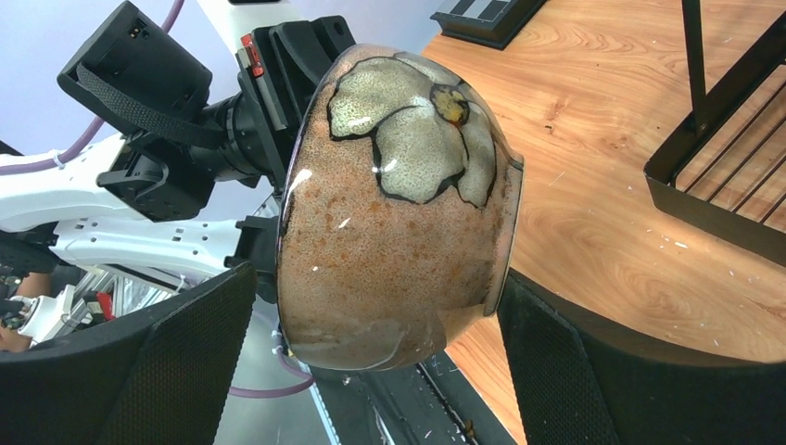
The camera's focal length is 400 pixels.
[INFO] the rack at (716, 169) left/right of gripper: Right.
[INFO] gripper lateral delta to the glossy orange ceramic bowl at (402, 194): Right: 0.4 in.
[INFO] the rack at (716, 169) approach depth from the gripper tips: 6.6 in.
[INFO] camera range to the glossy orange ceramic bowl at (402, 194): 4.1 in.
